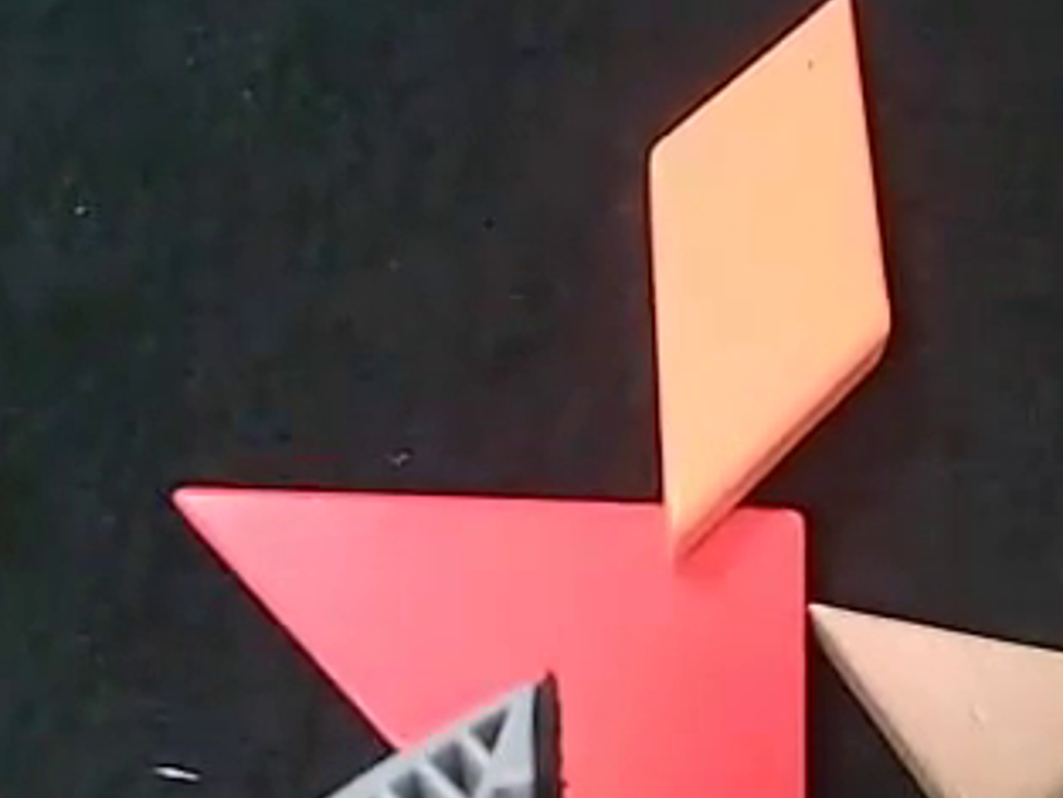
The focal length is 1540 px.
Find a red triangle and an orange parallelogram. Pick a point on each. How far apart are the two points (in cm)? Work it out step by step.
Red triangle: at (602, 653), depth ≈ 16.7 cm
Orange parallelogram: at (769, 263), depth ≈ 17.6 cm
Gap in the image plane ≈ 4.7 cm
Depth gap = 17.6 - 16.7 = 0.9 cm
Straight-line distance = √(gap in the image plane² + depth gap²) = √(4.7² + 0.9²) = 4.8 cm
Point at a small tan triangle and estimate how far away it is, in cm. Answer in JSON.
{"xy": [979, 718], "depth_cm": 16.6}
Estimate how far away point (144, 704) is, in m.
0.17
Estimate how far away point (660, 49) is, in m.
0.19
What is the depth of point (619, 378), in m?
0.18
